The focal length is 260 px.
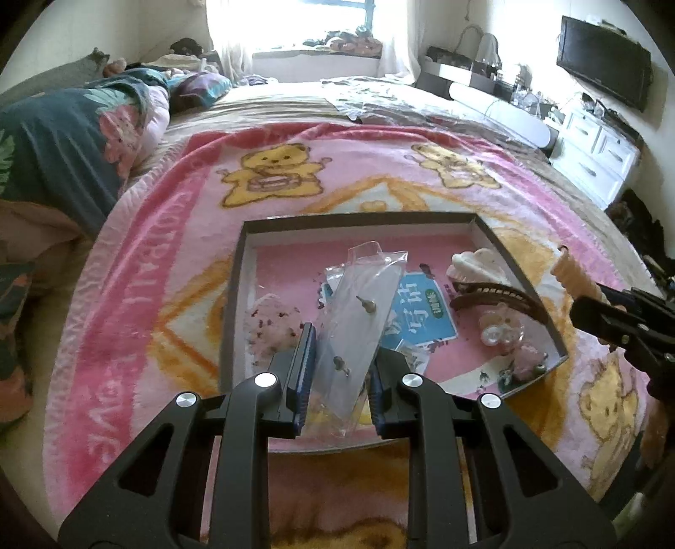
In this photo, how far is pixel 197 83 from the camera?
2.657 ft

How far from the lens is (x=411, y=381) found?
2.98 inches

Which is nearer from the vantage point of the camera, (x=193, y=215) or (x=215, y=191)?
(x=193, y=215)

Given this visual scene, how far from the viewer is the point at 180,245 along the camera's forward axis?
0.970 feet

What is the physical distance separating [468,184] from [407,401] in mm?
484

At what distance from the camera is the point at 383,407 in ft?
0.241

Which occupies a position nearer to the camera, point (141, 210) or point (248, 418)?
point (248, 418)

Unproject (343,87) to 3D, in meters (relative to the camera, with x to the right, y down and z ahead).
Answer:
(0.034, -0.943, 1.114)

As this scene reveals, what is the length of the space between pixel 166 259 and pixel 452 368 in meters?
0.344

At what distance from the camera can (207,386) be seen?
18.4 centimetres

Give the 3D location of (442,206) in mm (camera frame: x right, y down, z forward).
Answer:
(166, -99, 379)

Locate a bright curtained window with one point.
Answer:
(296, 26)

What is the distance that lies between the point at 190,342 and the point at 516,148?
1.049 m

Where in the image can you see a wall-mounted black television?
(602,80)

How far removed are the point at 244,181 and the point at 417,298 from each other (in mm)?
330

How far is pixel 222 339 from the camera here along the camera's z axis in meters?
0.173

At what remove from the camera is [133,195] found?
325 millimetres

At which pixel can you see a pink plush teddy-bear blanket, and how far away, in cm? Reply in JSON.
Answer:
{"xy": [176, 236], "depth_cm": 30.7}

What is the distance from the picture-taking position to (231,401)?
0.220ft

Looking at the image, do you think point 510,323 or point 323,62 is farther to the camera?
point 323,62
